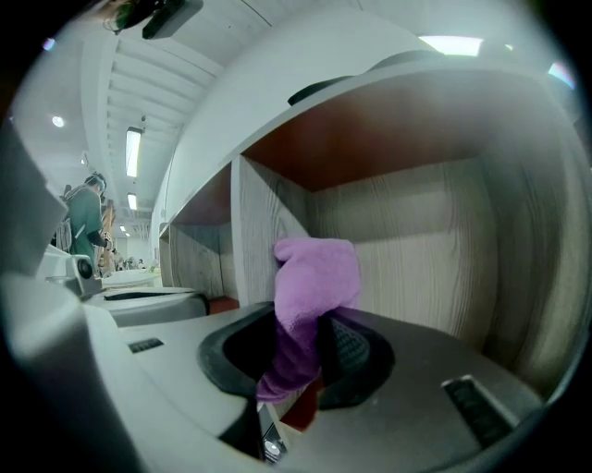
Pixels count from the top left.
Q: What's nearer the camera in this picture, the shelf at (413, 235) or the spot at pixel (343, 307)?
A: spot at pixel (343, 307)
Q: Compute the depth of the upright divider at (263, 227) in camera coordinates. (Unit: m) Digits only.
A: 0.116
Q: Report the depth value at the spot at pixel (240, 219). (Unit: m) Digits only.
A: 0.097
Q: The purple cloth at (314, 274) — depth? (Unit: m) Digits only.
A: 0.089
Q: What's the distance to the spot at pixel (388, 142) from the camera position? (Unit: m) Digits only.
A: 0.097
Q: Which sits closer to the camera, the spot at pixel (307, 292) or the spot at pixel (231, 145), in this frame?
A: spot at pixel (307, 292)
